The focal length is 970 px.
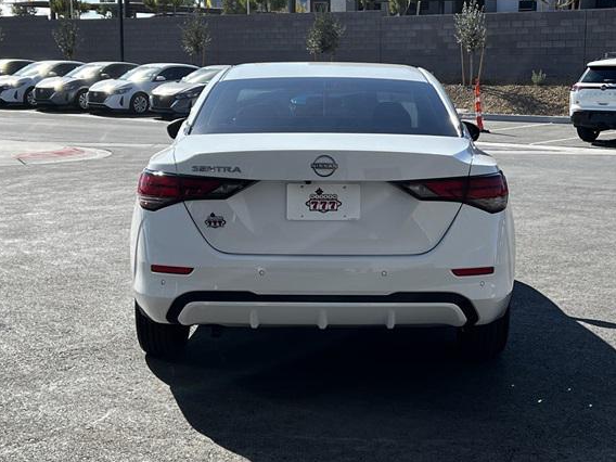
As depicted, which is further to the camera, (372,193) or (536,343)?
(536,343)

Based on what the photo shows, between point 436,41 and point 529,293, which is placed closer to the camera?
point 529,293

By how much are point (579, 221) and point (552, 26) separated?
23.0 m

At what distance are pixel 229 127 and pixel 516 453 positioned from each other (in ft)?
7.44

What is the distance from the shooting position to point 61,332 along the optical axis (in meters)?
5.98

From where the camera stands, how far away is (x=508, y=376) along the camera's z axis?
17.1ft

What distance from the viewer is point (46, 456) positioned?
162 inches

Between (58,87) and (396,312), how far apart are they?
26.5 metres

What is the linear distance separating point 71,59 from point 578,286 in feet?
135

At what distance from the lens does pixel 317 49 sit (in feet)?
118

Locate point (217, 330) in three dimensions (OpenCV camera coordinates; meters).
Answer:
(-0.48, 0.53, 5.21)

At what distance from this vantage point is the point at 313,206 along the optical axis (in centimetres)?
452

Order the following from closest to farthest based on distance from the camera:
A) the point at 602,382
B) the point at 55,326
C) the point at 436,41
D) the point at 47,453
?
the point at 47,453
the point at 602,382
the point at 55,326
the point at 436,41

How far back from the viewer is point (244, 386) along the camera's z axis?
5042mm

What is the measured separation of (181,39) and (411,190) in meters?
39.6

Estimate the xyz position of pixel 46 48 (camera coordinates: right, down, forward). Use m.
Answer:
(-13.17, -9.19, 49.11)

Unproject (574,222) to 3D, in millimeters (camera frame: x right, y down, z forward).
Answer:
(2723, -83, 9927)

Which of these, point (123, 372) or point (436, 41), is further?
point (436, 41)

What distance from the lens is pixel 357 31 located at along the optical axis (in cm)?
3649

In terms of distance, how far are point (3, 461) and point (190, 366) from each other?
4.87ft

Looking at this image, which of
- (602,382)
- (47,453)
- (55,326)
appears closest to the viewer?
(47,453)

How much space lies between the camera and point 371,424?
14.8 ft

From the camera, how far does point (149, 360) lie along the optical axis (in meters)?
5.46
